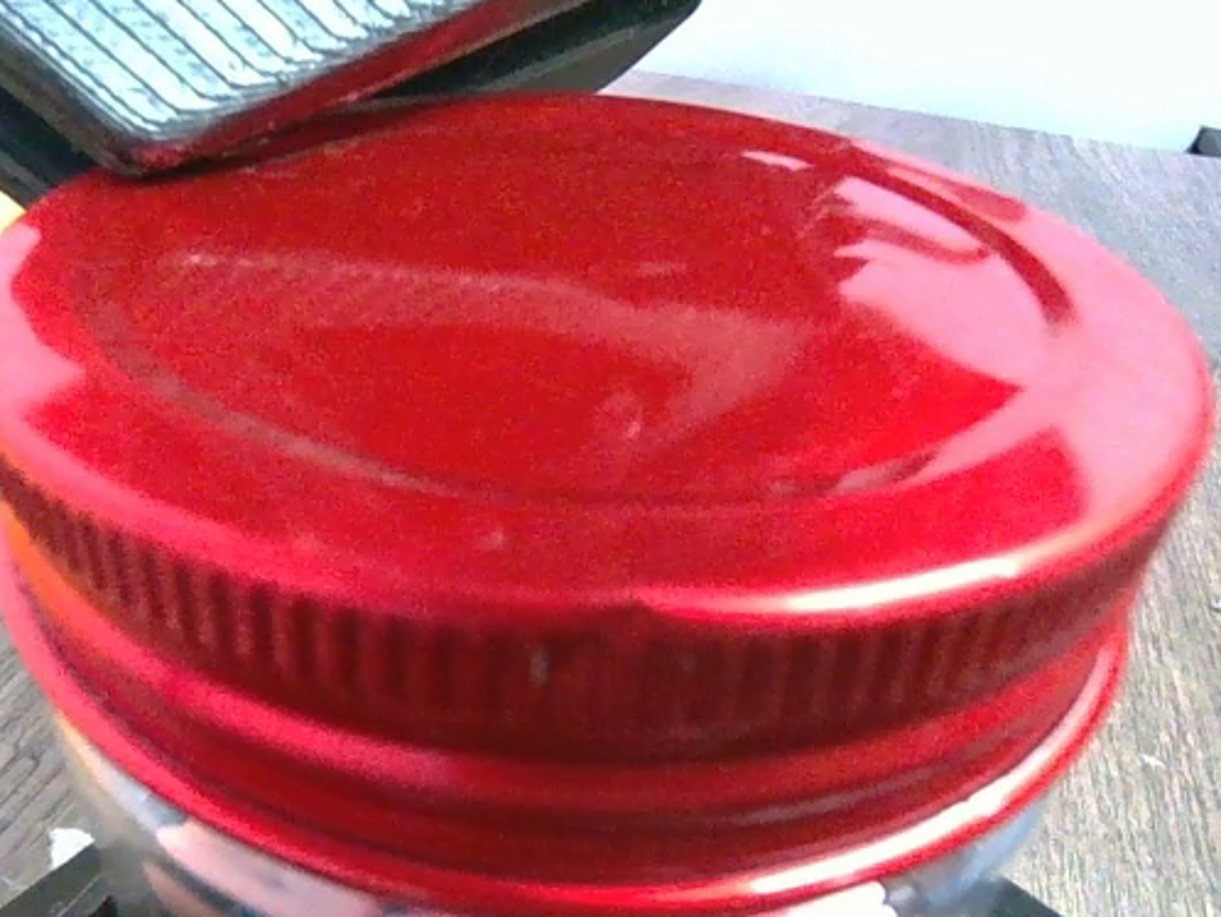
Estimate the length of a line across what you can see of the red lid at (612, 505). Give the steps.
Physical size ≈ 5.8 cm
Opposite edges: (6, 505), (1175, 505)
Apparent size = 1175 - 6 = 1169 px
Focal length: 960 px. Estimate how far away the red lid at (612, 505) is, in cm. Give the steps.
Depth = focal length * physical size / apparent size = 960 * 5.8 / 1169 = 4.8 cm
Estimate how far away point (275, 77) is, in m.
0.06
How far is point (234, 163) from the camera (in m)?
0.07
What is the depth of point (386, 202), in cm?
6.6
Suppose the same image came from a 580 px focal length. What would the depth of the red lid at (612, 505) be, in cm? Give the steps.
Depth = focal length * physical size / apparent size = 580 * 5.8 / 1169 = 2.9 cm
